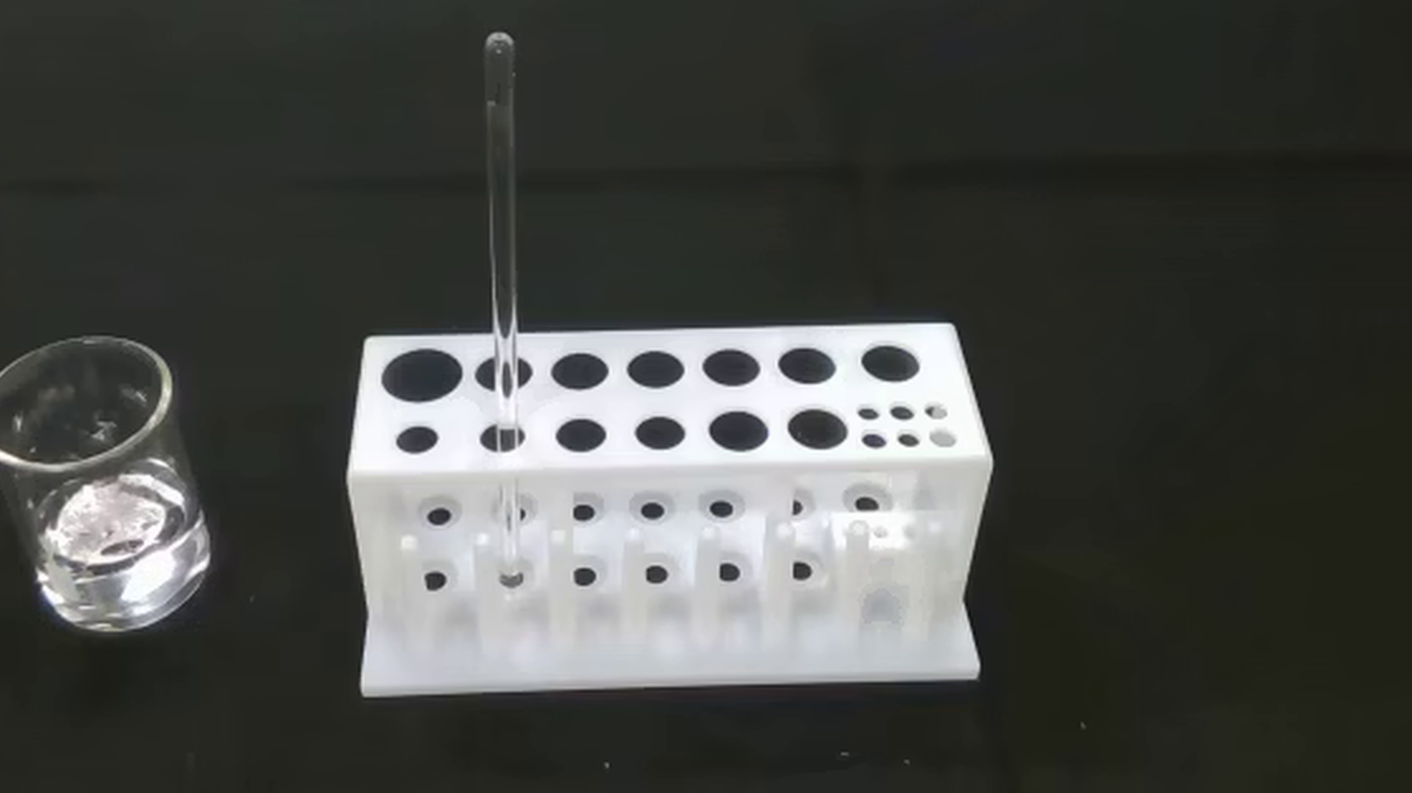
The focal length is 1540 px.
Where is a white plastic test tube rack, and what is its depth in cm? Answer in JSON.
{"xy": [751, 506], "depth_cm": 55.4}
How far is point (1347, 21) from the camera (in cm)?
91.8
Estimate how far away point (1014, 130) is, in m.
0.838
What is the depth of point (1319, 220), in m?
0.780
